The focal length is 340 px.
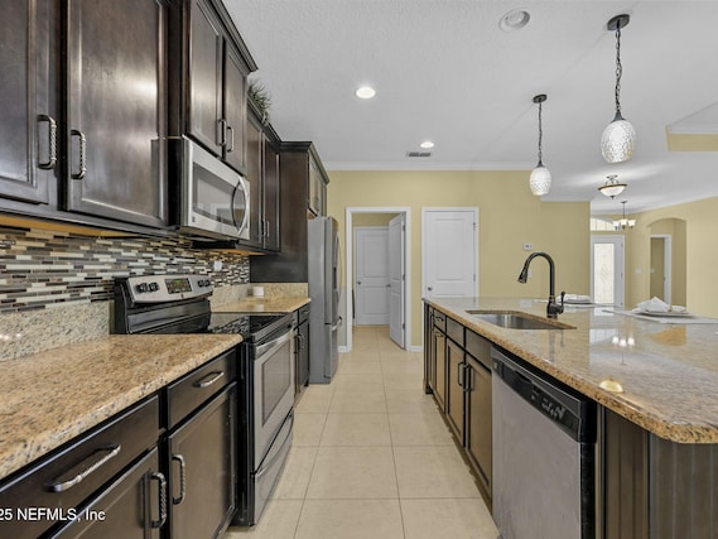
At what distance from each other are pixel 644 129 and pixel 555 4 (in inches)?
103

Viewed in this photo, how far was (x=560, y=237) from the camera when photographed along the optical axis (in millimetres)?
6546

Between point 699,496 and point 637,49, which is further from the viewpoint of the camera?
point 637,49

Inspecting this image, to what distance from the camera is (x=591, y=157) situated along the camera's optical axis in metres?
4.55

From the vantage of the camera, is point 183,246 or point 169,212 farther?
point 183,246

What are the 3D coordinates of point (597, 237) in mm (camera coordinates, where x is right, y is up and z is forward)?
(6108, 804, 8546)

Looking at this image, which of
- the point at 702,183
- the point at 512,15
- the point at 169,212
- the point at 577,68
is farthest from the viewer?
the point at 702,183

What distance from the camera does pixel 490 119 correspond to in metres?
3.36

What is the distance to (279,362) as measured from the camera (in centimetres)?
190

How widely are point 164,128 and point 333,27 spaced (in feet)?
4.28

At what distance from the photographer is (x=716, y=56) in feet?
7.49

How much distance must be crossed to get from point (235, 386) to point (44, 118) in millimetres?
1090

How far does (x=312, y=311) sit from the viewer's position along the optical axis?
3451mm

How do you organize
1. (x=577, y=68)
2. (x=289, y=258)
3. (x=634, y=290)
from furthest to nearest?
(x=634, y=290), (x=289, y=258), (x=577, y=68)

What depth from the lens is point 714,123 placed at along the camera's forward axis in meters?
3.64

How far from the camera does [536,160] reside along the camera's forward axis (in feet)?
15.3

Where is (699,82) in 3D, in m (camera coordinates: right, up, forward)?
(2.68, 1.47, 2.61)

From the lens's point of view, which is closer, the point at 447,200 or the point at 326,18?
the point at 326,18

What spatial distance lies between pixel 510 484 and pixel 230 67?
229 cm

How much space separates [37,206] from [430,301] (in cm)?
252

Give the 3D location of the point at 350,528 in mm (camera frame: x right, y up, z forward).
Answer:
(-38, -1171, 1549)

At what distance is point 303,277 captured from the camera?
349cm

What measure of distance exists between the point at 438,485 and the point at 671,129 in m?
4.54
